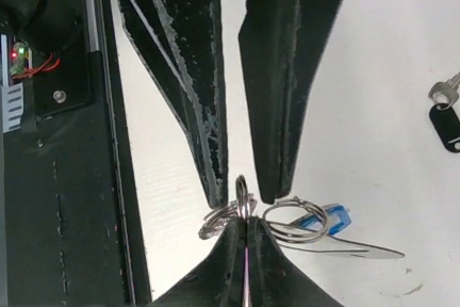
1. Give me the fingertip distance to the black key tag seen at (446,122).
Approximately 31.8 centimetres.
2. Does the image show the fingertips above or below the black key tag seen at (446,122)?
Below.
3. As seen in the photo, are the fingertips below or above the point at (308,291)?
Above.
